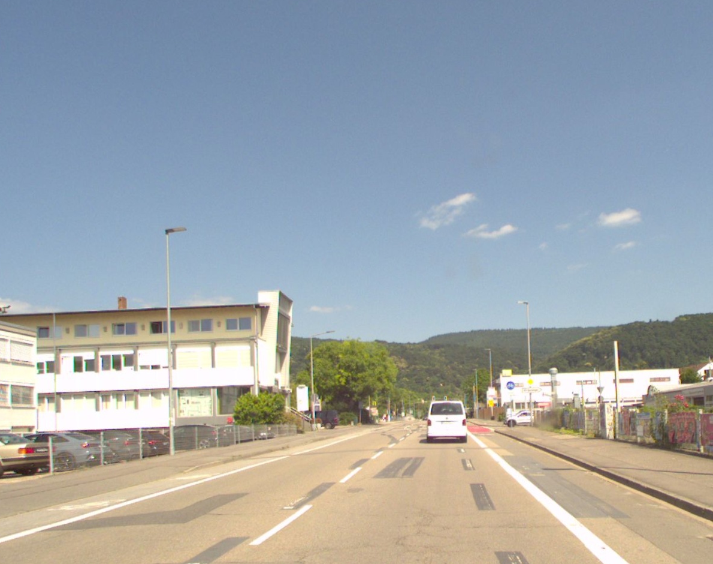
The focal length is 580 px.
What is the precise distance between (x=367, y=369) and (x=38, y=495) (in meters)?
61.7

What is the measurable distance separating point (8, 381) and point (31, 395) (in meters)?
2.46

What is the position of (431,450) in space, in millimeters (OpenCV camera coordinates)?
(2817, 6179, 20972)

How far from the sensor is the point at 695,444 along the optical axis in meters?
14.4

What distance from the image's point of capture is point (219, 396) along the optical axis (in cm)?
5212

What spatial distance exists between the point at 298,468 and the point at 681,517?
11050 mm

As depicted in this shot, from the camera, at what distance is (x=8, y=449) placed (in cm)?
1837

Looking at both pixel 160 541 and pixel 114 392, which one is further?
pixel 114 392

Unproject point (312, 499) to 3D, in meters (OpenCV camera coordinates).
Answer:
(-0.79, 3.80, 10.05)

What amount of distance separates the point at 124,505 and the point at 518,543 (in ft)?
26.6

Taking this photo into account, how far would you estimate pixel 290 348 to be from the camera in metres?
59.8

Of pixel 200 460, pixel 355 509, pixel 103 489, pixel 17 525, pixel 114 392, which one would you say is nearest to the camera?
pixel 355 509

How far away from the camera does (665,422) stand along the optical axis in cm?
1633

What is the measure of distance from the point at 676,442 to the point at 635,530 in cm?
1066

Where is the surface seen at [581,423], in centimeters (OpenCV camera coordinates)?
(1103, 664, 2660)

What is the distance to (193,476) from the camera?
663 inches

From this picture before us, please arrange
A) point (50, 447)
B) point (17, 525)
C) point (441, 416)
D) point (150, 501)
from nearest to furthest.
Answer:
1. point (17, 525)
2. point (150, 501)
3. point (50, 447)
4. point (441, 416)

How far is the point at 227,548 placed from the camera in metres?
6.54

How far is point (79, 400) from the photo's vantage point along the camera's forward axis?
176 feet

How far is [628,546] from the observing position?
226 inches

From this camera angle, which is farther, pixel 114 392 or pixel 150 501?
pixel 114 392

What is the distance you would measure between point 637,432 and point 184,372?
1638 inches

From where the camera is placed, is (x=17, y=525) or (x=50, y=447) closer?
(x=17, y=525)
